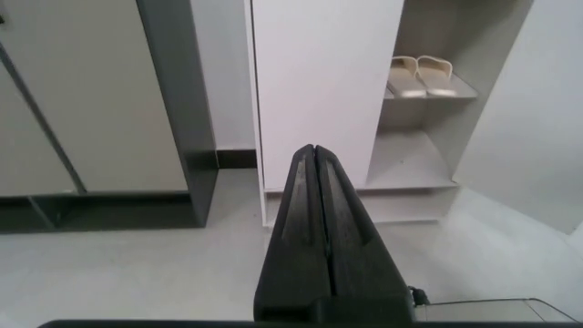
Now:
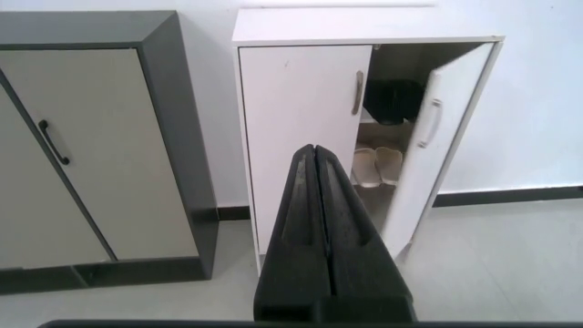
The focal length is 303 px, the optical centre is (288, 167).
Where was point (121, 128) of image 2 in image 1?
out of view
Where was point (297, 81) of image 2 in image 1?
out of view
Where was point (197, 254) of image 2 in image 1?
[185, 187]
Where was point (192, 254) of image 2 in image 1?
[181, 189]
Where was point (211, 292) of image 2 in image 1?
[204, 243]
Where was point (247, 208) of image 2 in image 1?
[253, 152]
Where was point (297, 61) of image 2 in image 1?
out of view
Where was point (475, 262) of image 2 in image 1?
[542, 222]
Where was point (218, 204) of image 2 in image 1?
[217, 147]
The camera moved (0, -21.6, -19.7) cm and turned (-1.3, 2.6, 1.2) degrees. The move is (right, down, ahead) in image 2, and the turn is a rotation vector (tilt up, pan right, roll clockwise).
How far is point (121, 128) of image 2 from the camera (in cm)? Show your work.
Same point in image 1: out of view, so can't triangulate
Depth by eye ~ 59.6 cm
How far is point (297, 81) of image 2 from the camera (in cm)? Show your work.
Same point in image 1: out of view, so can't triangulate
Depth by eye ~ 56.0 cm
